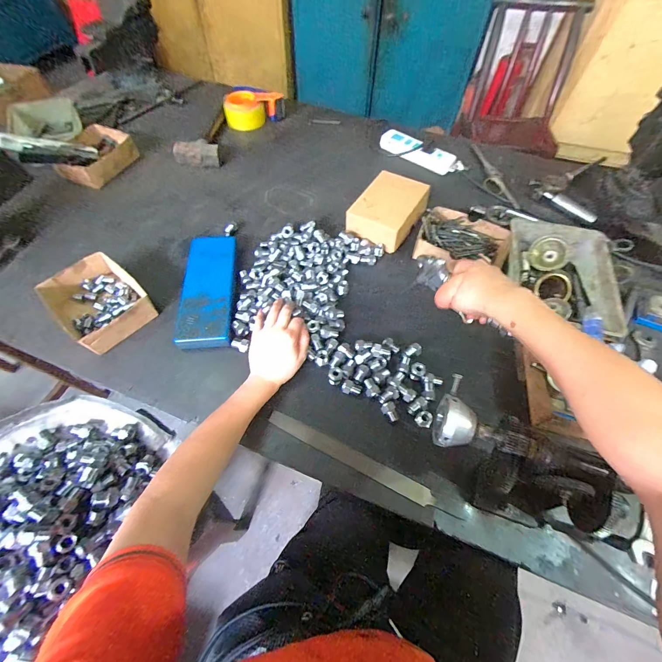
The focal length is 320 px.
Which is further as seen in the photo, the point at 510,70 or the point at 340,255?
the point at 510,70

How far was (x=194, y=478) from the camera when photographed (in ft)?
1.196

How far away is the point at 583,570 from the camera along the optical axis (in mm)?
402

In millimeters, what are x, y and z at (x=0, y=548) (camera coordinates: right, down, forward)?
(-407, 267, 390)

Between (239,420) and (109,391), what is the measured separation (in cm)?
27.6

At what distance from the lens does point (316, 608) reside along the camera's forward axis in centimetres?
42.8

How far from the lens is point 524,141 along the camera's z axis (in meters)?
1.489

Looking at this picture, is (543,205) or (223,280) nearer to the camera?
(223,280)

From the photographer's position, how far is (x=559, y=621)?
2.705 ft

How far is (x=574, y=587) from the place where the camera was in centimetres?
39.9

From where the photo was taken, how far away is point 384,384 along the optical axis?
1.660 feet

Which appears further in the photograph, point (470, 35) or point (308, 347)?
point (470, 35)

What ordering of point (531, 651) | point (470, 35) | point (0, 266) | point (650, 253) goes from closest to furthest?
point (0, 266) → point (650, 253) → point (531, 651) → point (470, 35)

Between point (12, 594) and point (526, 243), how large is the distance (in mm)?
959

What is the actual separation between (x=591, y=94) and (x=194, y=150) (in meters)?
1.863

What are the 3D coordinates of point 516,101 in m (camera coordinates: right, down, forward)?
(0.915, -1.130, 1.564)

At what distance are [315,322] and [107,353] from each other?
0.357m

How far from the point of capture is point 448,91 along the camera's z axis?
1951 mm

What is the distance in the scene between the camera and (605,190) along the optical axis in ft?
2.619

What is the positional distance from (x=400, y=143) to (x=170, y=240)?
0.641 meters

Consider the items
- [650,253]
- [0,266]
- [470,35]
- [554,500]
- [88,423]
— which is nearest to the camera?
[554,500]

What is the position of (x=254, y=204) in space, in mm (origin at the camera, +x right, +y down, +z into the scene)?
(-186, -306, 768)

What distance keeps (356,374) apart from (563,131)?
1944 mm
